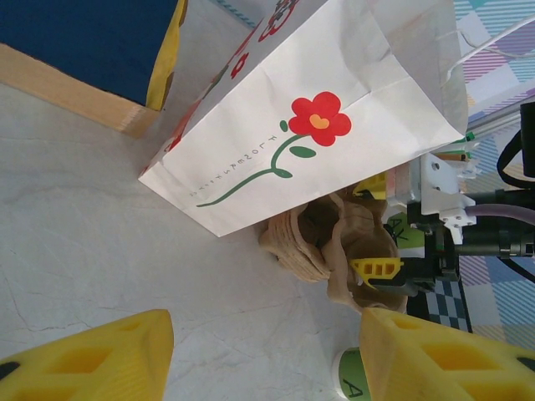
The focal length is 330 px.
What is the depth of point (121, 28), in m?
0.337
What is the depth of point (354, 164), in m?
0.232
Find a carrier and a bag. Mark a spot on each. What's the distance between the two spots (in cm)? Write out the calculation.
Carrier: pixel (330, 242), depth ≈ 33.6 cm
Bag: pixel (318, 109), depth ≈ 20.8 cm
Offset across the image ≈ 10.6 cm
Depth offset = 33.6 − 20.8 = 12.8 cm
Total distance = √(offset across the image² + depth offset²) = √(10.6² + 12.8²) = 16.6 cm
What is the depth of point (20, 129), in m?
0.280
